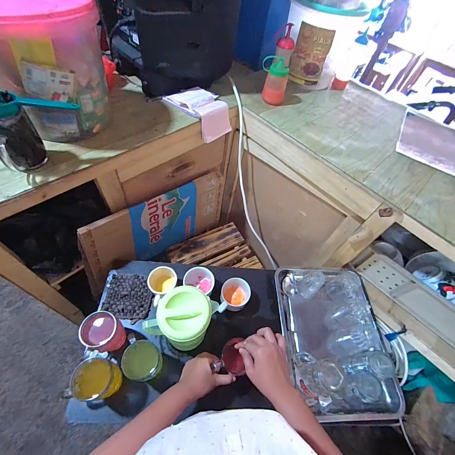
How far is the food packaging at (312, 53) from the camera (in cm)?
82.7
